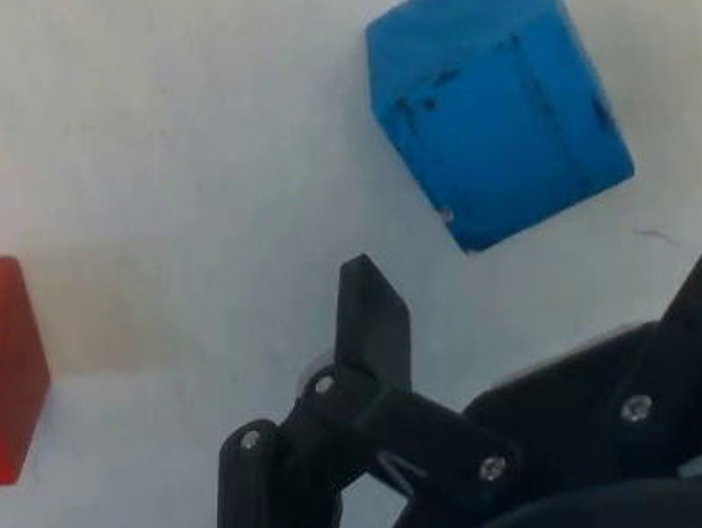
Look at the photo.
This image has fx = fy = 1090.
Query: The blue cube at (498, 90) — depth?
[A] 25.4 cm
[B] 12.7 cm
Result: [A]
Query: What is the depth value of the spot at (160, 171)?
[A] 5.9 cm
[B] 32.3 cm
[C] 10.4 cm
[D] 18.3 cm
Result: [B]
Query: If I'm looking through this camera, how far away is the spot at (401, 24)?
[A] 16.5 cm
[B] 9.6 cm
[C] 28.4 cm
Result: [C]
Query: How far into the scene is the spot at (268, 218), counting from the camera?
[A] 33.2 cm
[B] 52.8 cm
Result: [A]
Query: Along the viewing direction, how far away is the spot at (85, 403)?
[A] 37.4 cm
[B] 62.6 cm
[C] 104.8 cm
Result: [A]
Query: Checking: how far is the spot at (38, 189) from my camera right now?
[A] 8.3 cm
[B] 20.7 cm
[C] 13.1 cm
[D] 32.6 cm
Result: [D]
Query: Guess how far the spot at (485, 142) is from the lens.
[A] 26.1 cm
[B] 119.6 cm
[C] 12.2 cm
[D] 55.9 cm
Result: [A]
